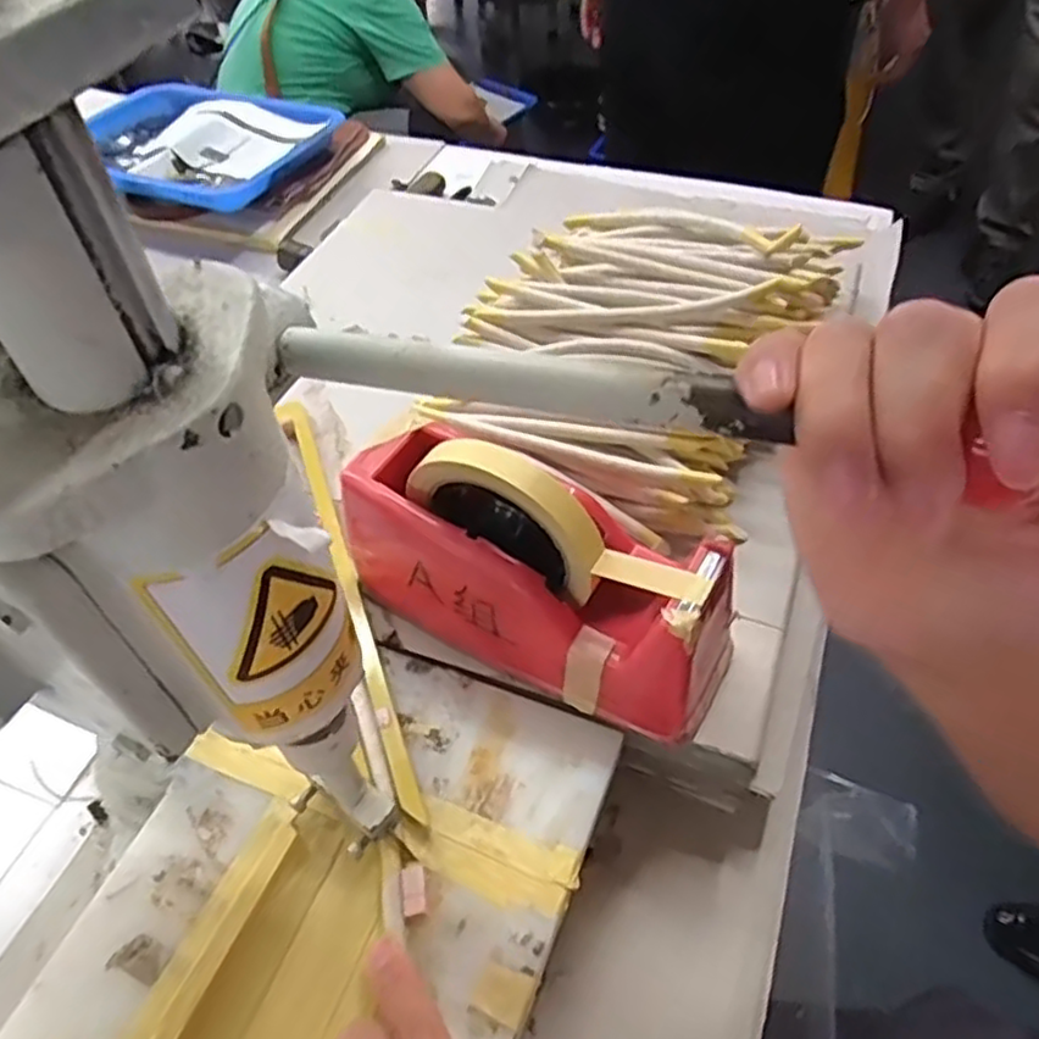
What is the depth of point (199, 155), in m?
0.827
